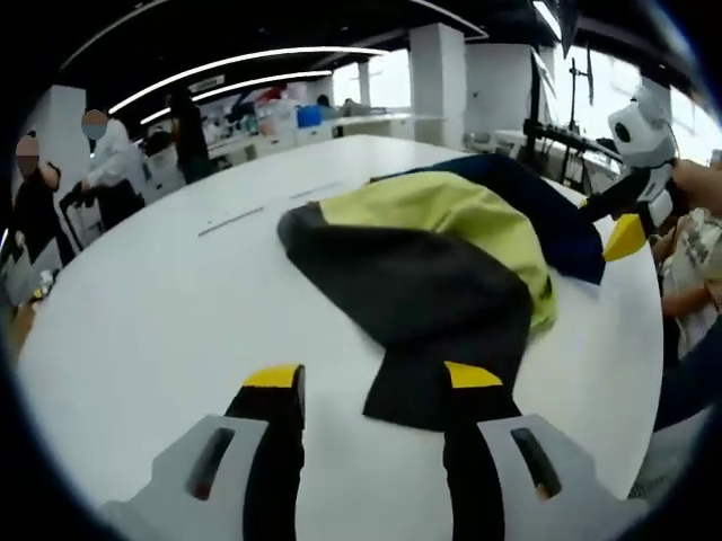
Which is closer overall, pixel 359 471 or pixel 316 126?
pixel 359 471

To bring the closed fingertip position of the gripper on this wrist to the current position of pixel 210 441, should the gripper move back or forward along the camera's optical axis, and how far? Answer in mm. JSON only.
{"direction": "back", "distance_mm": 80}

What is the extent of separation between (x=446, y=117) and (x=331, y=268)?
4.227 metres

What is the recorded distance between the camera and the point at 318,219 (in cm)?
24.5

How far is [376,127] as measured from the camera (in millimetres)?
2762

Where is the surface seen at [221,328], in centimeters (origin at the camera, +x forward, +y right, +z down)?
(17.0, -12.6, 5.3)

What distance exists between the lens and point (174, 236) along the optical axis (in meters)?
0.337

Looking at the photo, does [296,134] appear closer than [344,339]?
No

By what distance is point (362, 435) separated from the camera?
0.106 metres

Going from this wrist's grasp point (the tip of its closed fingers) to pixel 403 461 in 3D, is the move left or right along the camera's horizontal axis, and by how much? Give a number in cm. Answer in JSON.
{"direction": "right", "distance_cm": 1.9}

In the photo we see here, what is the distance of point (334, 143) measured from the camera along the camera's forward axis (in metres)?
0.889

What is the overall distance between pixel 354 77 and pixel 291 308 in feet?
20.641

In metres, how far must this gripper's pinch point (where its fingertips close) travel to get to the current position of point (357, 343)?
0.034

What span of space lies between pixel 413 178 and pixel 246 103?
19.560 feet

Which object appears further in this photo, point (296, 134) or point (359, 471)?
point (296, 134)

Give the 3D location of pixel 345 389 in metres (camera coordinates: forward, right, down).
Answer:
(0.131, -0.015, 0.074)

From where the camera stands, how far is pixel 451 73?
2932mm

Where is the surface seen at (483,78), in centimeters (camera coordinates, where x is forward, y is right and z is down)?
(303.8, 208.4, -347.6)

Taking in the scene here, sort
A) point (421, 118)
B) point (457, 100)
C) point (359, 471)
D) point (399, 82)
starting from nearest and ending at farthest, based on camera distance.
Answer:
point (359, 471) < point (421, 118) < point (457, 100) < point (399, 82)

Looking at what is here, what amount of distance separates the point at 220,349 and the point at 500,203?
270mm

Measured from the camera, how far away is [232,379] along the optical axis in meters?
0.133

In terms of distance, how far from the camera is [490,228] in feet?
0.611

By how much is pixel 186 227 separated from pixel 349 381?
0.438 meters

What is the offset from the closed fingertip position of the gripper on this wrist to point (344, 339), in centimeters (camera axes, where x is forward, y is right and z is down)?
(3.7, -1.6, 0.1)

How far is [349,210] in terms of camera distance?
0.832ft

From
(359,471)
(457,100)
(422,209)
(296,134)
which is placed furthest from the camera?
(457,100)

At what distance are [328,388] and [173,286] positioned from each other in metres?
0.237
